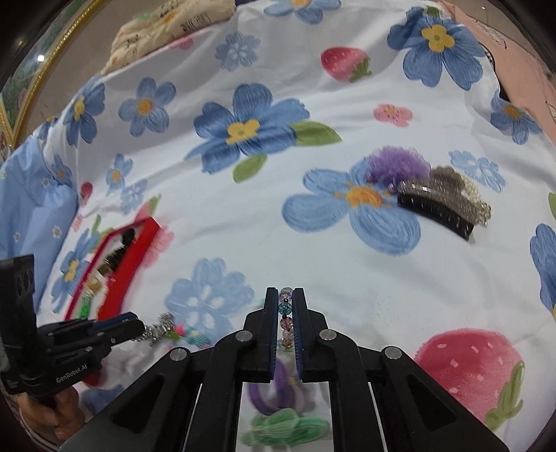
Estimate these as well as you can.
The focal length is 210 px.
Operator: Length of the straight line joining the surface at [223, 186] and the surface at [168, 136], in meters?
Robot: The surface at [223, 186] and the surface at [168, 136] are 0.310 meters apart.
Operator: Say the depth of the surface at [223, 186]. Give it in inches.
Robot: From where the picture was taken, the surface at [223, 186] is about 12.5 inches away.
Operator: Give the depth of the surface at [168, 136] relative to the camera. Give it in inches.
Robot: From the viewpoint of this photo, the surface at [168, 136] is 17.9 inches away.
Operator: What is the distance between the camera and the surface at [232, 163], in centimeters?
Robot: Along the camera's viewing axis, the surface at [232, 163] is 35.3 centimeters out.
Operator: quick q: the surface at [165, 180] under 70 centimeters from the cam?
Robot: Yes.
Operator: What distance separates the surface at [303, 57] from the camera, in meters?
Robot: The camera sees the surface at [303, 57] at a depth of 0.355 meters.
